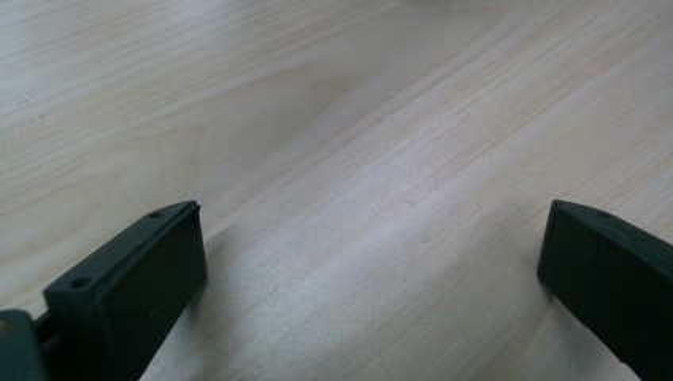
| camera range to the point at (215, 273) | 99 millimetres |
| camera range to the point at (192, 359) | 89 millimetres |
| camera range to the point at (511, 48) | 138 millimetres |
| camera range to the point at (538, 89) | 129 millimetres |
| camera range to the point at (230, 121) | 122 millimetres |
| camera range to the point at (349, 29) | 142 millimetres |
